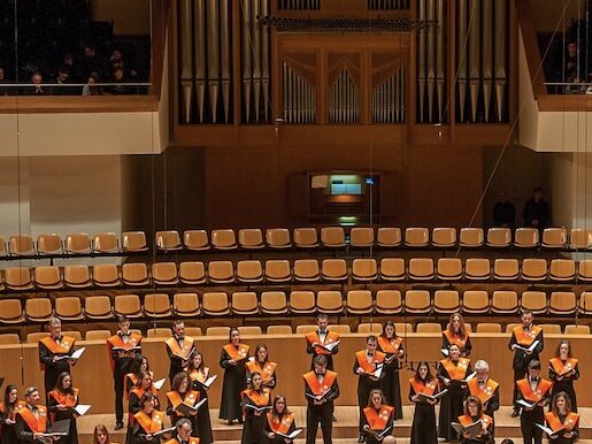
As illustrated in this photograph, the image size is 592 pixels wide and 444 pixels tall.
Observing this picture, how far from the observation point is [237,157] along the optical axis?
21.1 metres

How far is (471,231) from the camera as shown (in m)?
19.2

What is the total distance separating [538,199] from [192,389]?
7.28 meters

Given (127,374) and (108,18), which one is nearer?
(127,374)

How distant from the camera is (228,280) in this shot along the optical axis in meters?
18.5

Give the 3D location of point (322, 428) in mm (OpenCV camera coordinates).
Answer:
(245, 1913, 15487)

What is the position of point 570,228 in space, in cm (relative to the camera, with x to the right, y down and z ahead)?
(336, 8, 2034)

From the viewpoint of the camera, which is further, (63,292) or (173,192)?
(173,192)

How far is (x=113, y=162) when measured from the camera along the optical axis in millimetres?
19986

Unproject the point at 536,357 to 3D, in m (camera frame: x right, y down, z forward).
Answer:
(2.26, 1.27, 15.67)

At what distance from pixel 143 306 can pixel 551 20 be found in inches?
259

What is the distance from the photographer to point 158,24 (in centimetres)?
2008

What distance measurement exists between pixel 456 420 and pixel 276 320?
3.66m

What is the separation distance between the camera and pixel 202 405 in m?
15.1

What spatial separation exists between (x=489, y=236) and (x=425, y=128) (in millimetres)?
1557

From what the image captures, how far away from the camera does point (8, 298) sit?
1786cm

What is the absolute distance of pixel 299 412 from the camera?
56.1 ft

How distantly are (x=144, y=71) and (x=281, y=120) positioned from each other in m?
1.89

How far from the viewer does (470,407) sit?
14.3 metres

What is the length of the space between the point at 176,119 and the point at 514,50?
13.5 ft
